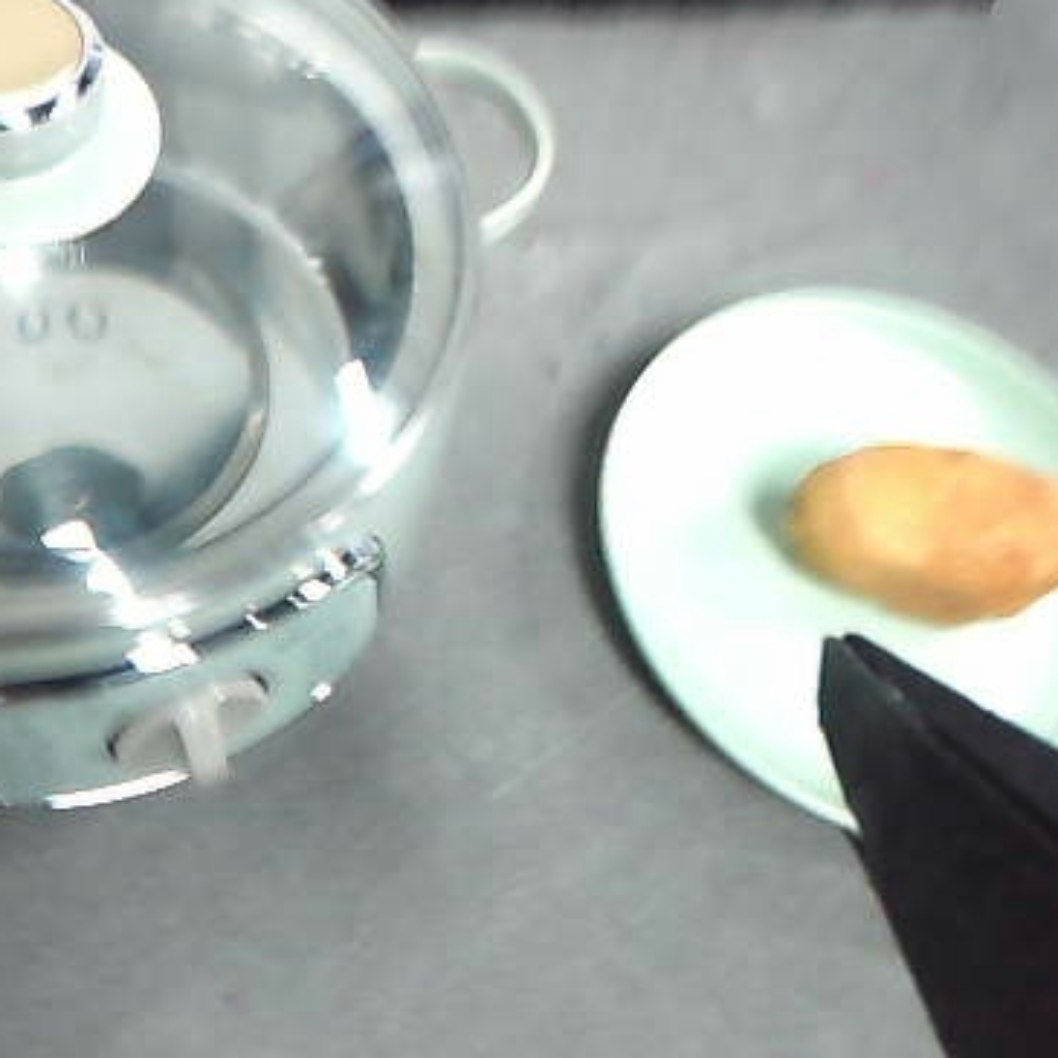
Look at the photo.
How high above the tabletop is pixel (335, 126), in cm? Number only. 11.4
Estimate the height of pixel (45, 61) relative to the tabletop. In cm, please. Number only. 19.6
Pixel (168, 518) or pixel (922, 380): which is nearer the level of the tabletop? pixel (922, 380)
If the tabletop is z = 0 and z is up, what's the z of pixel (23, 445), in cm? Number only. 3.0
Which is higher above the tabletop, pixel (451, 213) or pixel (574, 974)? pixel (451, 213)
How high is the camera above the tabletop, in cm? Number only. 41.7
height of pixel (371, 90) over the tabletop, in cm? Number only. 13.2
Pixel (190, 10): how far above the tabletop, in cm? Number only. 12.2
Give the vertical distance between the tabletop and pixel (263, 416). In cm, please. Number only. 4.6
